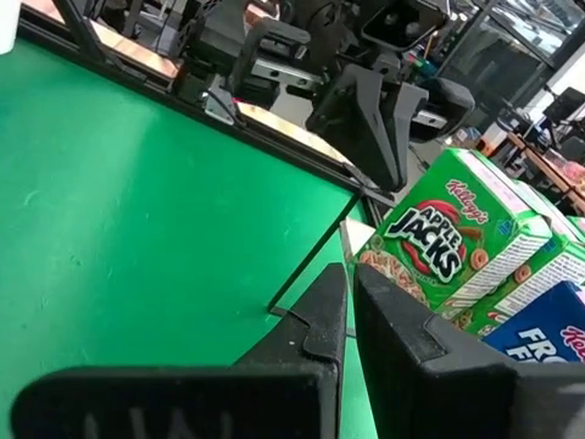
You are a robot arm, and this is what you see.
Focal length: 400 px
camera-to-pixel (x=44, y=372) distance:
0.290 metres
pixel (x=107, y=177) distance to camera:
0.465 metres
distance camera to pixel (x=344, y=399):
0.395 metres
pixel (x=11, y=240) depth (from camera):
0.350 metres
true distance pixel (x=411, y=27) to pixel (x=11, y=240):
0.361 metres
extra camera distance pixel (x=492, y=32) compared to pixel (x=411, y=27):
3.614 metres
